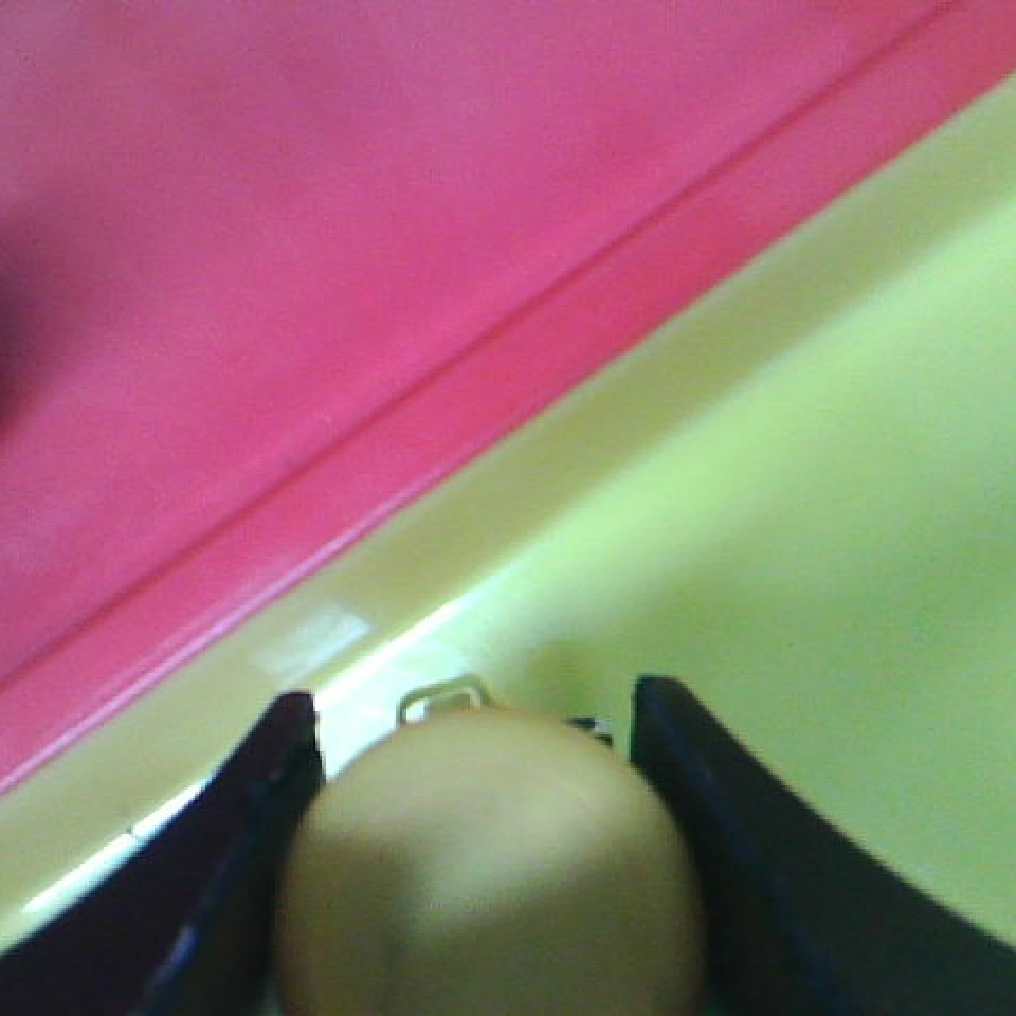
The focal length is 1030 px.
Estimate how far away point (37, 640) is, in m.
0.192
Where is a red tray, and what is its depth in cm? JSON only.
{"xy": [221, 274], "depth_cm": 20.1}
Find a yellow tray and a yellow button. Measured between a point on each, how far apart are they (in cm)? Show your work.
Yellow tray: at (900, 530), depth ≈ 17.2 cm
Yellow button: at (490, 856), depth ≈ 9.1 cm
Offset across the image ≈ 7.3 cm
Depth offset = 17.2 − 9.1 = 8.1 cm
Total distance = √(offset across the image² + depth offset²) = √(7.3² + 8.1²) = 10.9 cm
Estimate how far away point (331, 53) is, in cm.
20.6
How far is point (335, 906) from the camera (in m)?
0.089
